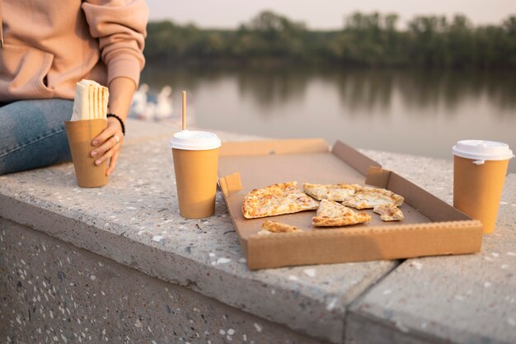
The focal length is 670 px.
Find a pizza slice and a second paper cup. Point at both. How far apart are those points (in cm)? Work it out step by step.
Pizza slice: pixel (276, 201), depth ≈ 113.8 cm
Second paper cup: pixel (195, 172), depth ≈ 109.7 cm
Gap across the image ≈ 14.2 cm
Depth gap = 113.8 - 109.7 = 4.1 cm
Total distance = √(gap across the image² + depth gap²) = √(14.2² + 4.1²) = 14.8 cm
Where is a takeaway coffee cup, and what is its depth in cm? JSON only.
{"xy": [480, 178], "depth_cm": 104.1}
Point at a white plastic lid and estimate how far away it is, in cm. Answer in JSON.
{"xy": [482, 150], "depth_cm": 102.6}
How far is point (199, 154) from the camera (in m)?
1.08
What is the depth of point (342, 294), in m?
0.90
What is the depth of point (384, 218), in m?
1.07
